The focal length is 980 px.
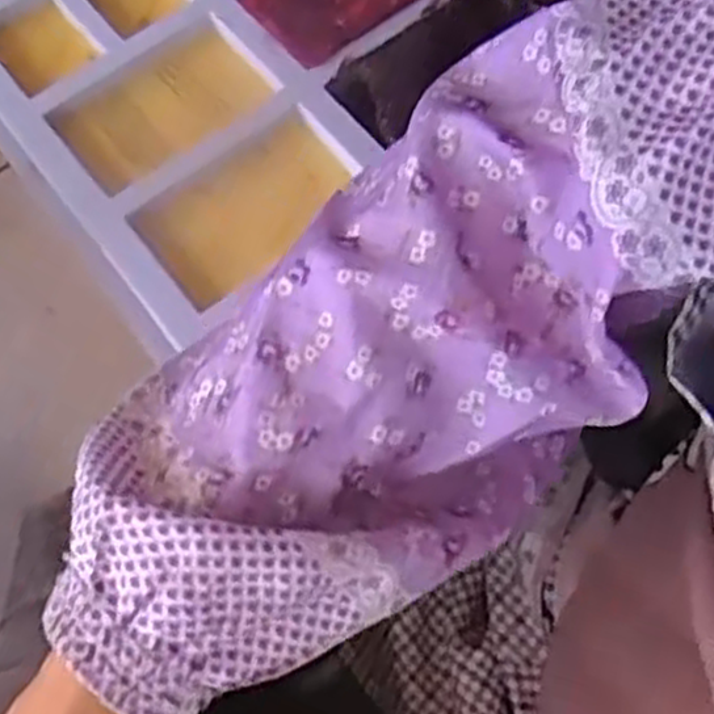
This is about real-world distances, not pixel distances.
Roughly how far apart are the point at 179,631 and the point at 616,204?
0.15 m

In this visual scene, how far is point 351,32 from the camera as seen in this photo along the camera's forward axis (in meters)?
0.42

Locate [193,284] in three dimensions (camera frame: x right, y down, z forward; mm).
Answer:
(-67, -30, 398)

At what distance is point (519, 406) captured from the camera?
0.915 ft

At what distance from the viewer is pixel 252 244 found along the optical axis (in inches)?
16.06

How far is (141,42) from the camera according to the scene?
1.417 feet

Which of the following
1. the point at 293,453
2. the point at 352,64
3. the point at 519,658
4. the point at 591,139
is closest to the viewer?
the point at 591,139

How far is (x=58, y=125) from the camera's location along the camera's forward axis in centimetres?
41.3

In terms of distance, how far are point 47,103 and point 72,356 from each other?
0.379 ft

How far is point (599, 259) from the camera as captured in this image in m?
0.24

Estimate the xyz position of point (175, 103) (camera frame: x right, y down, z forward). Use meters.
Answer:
(-0.082, -0.115, 0.430)

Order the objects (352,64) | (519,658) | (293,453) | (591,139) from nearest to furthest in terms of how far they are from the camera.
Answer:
(591,139), (293,453), (352,64), (519,658)

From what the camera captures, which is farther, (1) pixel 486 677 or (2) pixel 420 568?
(1) pixel 486 677

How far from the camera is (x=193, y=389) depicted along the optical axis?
288mm

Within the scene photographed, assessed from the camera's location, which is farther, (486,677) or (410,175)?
(486,677)

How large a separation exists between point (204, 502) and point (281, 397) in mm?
34

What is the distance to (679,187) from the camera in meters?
0.24

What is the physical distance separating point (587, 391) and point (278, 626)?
10.6 centimetres

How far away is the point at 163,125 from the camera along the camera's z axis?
1.398 ft

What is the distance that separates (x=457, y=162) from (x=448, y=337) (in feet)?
0.16

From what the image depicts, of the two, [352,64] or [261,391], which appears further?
[352,64]

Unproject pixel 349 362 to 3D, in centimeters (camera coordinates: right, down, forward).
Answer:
(-0.2, 0.1, 26.8)

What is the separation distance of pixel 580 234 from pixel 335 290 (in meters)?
0.07
